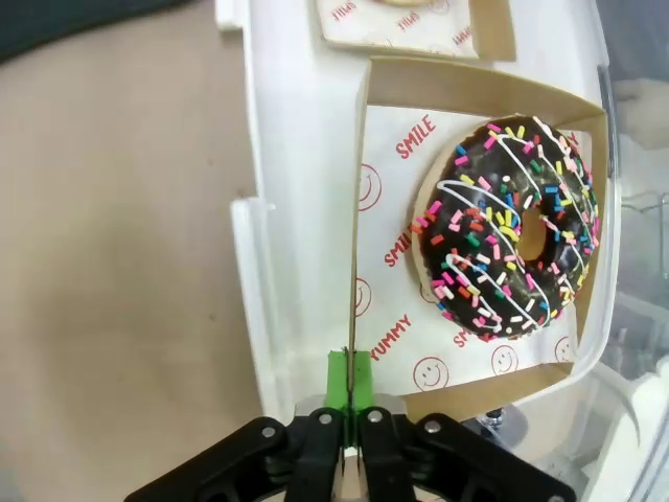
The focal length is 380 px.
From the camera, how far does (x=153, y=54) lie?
19.4cm

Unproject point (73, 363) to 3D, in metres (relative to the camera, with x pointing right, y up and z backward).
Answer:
(-0.191, -0.075, -0.235)

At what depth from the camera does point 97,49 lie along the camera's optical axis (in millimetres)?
190

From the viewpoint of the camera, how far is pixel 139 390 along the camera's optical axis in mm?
242

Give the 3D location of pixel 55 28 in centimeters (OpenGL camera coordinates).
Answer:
(-19.8, 17.0, -18.5)

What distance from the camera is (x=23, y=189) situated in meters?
0.21

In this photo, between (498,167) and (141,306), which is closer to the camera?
(498,167)

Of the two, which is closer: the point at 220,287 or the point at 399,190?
the point at 399,190

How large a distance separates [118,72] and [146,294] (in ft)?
0.48

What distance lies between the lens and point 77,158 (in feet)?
0.68

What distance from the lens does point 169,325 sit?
23.3 centimetres

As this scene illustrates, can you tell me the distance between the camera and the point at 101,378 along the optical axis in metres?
0.24

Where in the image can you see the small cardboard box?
(387,94)

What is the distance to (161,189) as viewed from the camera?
0.707ft

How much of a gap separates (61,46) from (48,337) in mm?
214

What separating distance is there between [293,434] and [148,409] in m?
0.20

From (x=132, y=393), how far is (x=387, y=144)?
0.781 feet

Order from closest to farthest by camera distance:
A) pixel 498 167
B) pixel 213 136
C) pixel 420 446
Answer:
pixel 420 446
pixel 498 167
pixel 213 136
